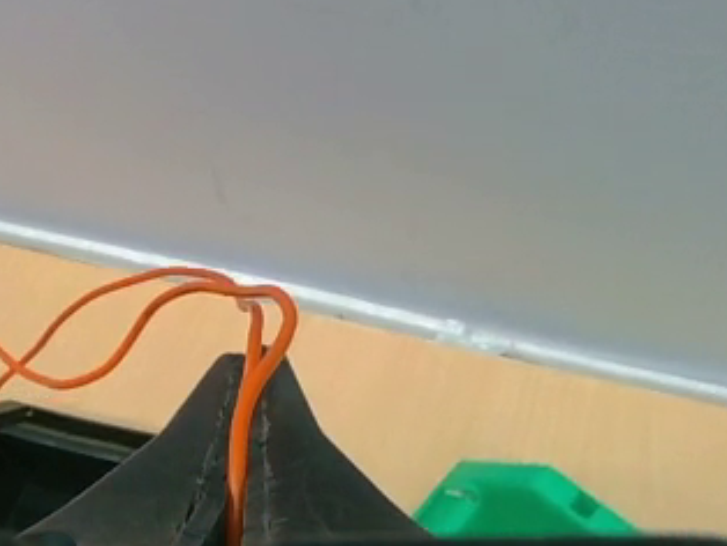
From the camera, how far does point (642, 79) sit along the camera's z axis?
0.283 meters

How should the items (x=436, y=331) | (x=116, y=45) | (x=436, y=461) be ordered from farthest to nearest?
(x=436, y=331) > (x=436, y=461) > (x=116, y=45)

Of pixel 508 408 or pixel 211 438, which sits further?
pixel 508 408

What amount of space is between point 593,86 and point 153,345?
0.829 ft

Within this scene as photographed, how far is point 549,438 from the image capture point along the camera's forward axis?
38.6 cm

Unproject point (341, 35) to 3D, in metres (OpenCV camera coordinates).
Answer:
(-0.008, -0.082, 0.314)

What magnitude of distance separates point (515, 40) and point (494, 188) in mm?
73

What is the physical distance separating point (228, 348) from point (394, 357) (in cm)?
8.1

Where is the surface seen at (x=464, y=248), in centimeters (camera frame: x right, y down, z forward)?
(4.1, -1.0, 38.7)

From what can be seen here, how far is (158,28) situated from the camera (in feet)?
1.133

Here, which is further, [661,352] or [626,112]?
[661,352]

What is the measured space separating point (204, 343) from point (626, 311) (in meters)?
0.195

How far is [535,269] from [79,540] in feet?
1.048

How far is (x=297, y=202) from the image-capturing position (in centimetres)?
40.5

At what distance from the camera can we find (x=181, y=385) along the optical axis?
1.412 ft

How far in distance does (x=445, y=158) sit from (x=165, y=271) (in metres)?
0.186

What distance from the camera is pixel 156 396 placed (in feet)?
1.403

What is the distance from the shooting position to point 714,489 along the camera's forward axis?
1.189ft

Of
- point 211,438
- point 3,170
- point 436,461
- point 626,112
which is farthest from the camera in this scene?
point 3,170

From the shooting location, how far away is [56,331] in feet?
1.515

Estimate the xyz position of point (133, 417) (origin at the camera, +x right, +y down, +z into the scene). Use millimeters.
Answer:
(-108, 68, 423)

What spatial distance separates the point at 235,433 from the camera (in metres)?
0.106

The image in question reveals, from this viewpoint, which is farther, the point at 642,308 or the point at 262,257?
the point at 262,257
